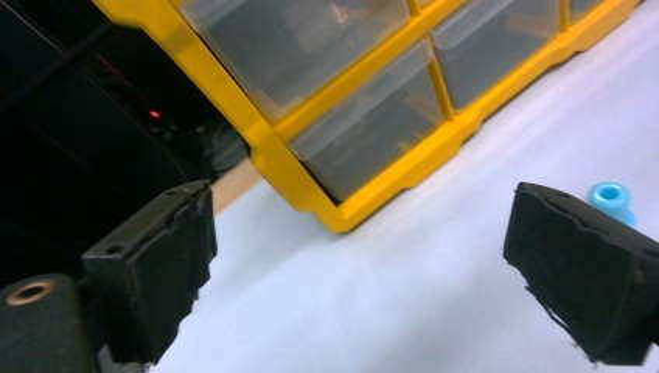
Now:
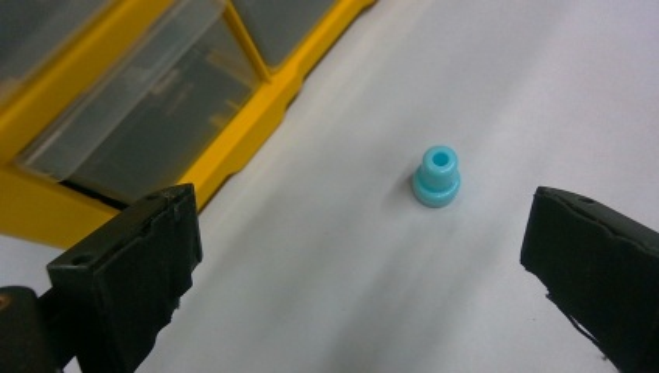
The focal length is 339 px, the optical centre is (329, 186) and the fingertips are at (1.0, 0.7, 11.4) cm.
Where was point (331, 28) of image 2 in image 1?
[517, 81]
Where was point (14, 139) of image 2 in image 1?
[292, 128]
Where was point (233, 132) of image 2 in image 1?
[414, 156]
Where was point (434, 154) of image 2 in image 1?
[602, 189]
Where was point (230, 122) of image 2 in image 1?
[414, 147]
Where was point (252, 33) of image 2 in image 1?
[447, 81]
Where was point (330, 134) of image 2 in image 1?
[499, 168]
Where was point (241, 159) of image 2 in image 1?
[417, 177]
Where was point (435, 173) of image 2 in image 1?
[602, 206]
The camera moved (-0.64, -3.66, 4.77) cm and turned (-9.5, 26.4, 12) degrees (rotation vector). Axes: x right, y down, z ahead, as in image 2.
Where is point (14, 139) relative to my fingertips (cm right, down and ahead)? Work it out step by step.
Same point in image 1: (292, 128)
Lens distortion: small
Without the rotation = (292, 128) rotated by (9.5, -26.4, -12) degrees = (84, 80)
Shift in x = 84 − 14 = 70 px
Pixels from centre = 84 − 329 = -245 px
Depth = (focal length × move right − pixels from centre × move ahead) / shift = (339 × (-0.64) − (-245) × 4.77) / 70 = (-216.96 − (-1168.65)) / 70 = 951.69 / 70 = 13.6 cm
Right of the camera ≈ -12.8 cm
Down from the camera ≈ -1.9 cm
From the fingertips = (right, down, depth) − fingertips = (-12.8, -1.9, 13.6) − (1.0, 0.7, 11.4) = (-13.8, -2.6, 2.2) cm
Between the fingers? no
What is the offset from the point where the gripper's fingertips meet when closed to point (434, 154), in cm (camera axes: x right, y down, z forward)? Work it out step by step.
Same point in image 1: (602, 189)
Lens distortion: small
Without the rotation = (602, 189) rotated by (9.5, -26.4, -12) degrees = (398, 105)
Shift in y = 105 − 154 = -49 px
Pixels from centre = 105 − 186 = -81 px
Depth = (focal length × move down − pixels from centre × move ahead) / shift = (339 × (-3.66) − (-81) × 4.77) / (-49) = (-1240.74 − (-386.37)) / (-49) = -854.37 / (-49) = 17.4 cm
Right of the camera = (x − centre x) × depth / focal length = (434 − 329) × 17.4 / 339 = 5.4 cm
Down from the camera = (y − centre y) × depth / focal length = (154 − 186) × 17.4 / 339 = -1.6 cm
From the fingertips = (right, down, depth) − fingertips = (5.4, -1.6, 17.4) − (1.0, 0.7, 11.4) = (4.4, -2.3, 6.0) cm
Between the fingers? no
